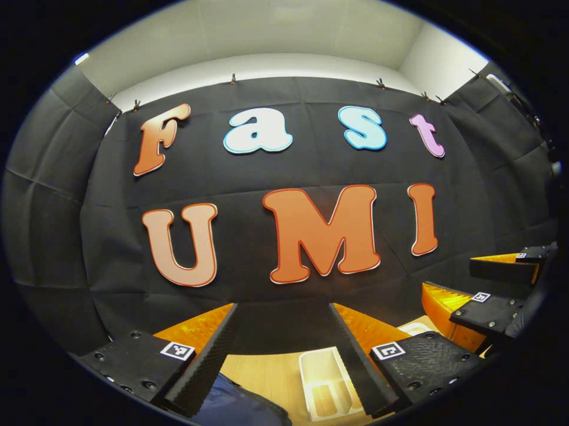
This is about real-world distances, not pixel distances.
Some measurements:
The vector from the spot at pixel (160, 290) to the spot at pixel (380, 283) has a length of 81 cm.
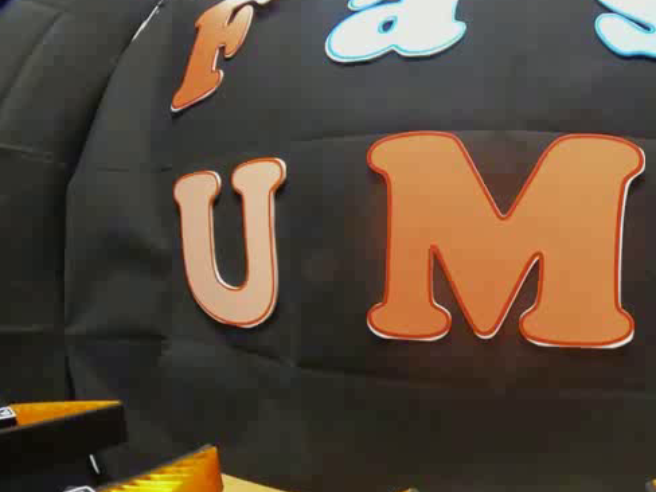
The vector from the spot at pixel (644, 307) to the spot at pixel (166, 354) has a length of 84 cm.
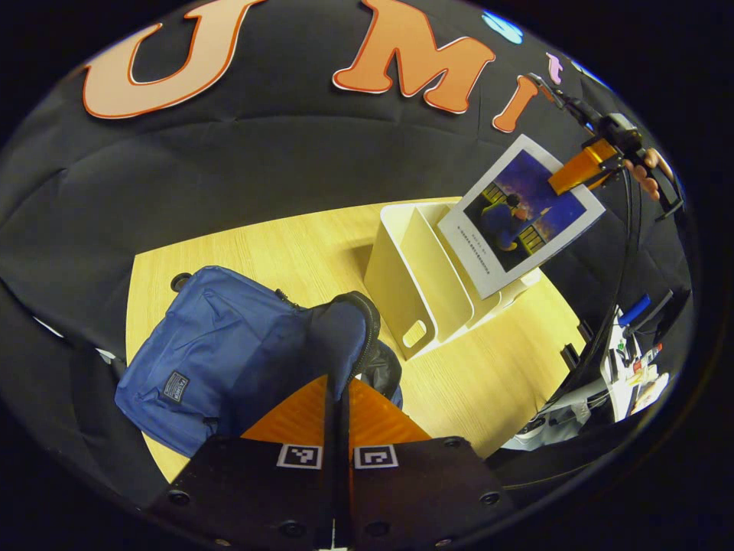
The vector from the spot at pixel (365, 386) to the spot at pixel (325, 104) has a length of 48 cm.
